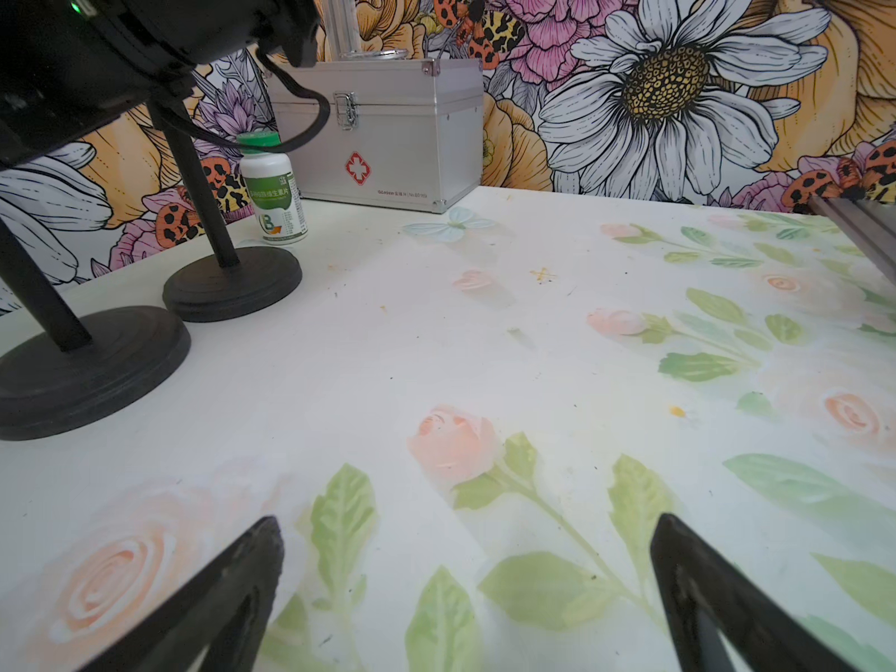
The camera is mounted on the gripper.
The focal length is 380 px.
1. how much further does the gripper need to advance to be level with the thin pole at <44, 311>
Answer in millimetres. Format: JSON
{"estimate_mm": 161}
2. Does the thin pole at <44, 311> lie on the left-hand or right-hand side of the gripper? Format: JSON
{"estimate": "left"}
